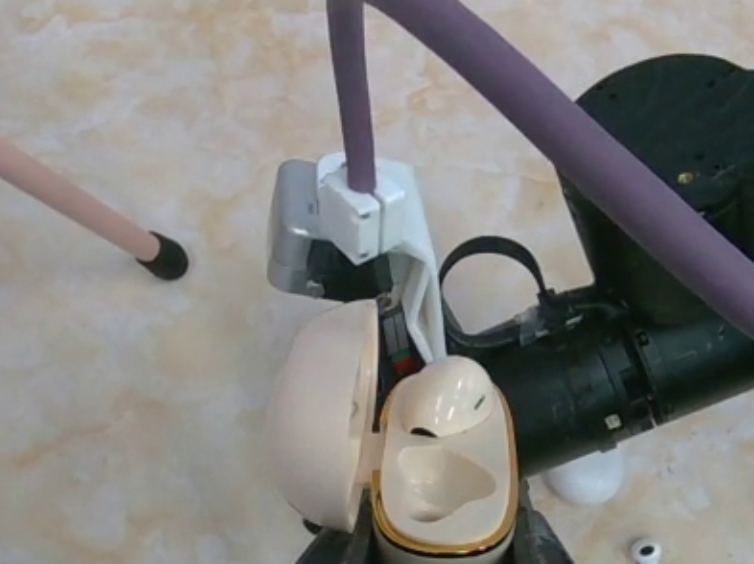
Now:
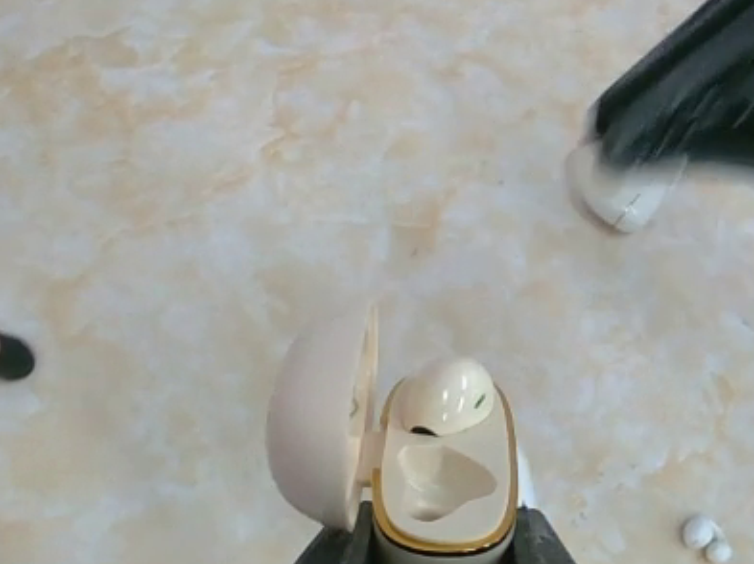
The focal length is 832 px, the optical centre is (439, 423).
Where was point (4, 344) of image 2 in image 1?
[164, 245]
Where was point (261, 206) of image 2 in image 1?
[402, 148]
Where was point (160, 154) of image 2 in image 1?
[316, 94]
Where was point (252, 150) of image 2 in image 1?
[400, 96]
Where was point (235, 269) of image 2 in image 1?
hidden
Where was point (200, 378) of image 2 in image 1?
hidden
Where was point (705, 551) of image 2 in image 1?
out of view
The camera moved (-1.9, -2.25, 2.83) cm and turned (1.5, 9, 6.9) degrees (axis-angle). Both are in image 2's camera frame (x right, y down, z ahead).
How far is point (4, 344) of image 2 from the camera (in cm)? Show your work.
Match in image 1: (164, 245)
Lens distortion: small
Corrected for the turn = (164, 245) rotated by (-1.5, -9, -6.9) degrees = (-8, 301)
Shift in y = 301 − 344 = -43 px
Pixels from centre = 301 − 423 = -122 px
Depth = (focal length × move down − pixels from centre × move ahead) / shift = (832 × (-2.25) − (-122) × 2.83) / (-43) = (-1872 − (-345.26)) / (-43) = -1526.74 / (-43) = 35.5 cm
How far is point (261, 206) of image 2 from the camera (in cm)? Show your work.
Match in image 1: (402, 148)
Lens distortion: small
Corrected for the turn = (402, 148) rotated by (-1.5, -9, -6.9) degrees = (238, 180)
Shift in y = 180 − 206 = -26 px
Pixels from centre = 180 − 423 = -243 px
Depth = (focal length × move down − pixels from centre × move ahead) / shift = (832 × (-2.25) − (-243) × 2.83) / (-26) = (-1872 − (-687.69)) / (-26) = -1184.31 / (-26) = 45.6 cm
